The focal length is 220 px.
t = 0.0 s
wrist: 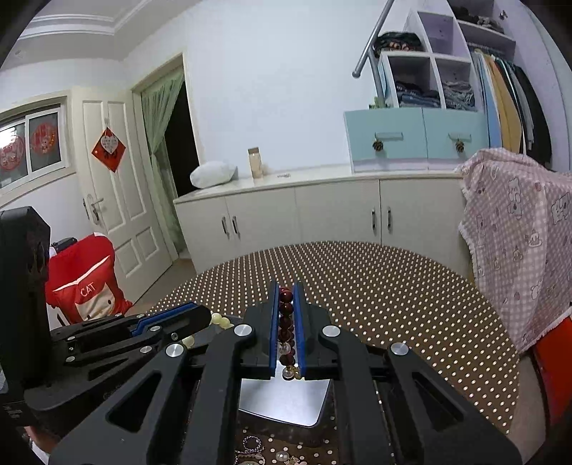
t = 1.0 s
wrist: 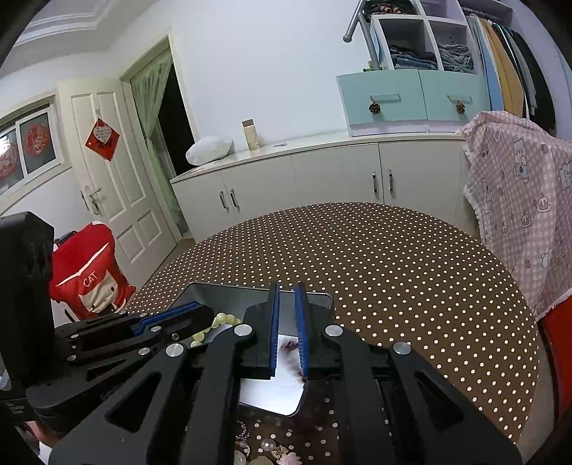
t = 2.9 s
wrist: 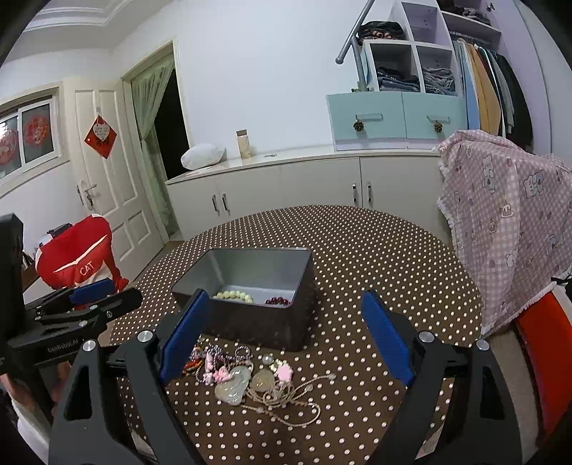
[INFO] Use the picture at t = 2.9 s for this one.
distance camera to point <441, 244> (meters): 0.303
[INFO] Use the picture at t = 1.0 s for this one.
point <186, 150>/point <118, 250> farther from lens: point <186, 150>
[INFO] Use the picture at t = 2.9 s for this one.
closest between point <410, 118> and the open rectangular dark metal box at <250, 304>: open rectangular dark metal box at <250, 304>
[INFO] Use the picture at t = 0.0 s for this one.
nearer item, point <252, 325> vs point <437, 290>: point <252, 325>
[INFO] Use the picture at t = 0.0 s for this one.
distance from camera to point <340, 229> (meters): 0.970
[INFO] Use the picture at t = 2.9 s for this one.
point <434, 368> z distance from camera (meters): 0.050
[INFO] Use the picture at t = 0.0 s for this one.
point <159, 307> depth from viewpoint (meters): 0.349
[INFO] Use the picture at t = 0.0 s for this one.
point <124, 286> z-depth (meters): 1.476
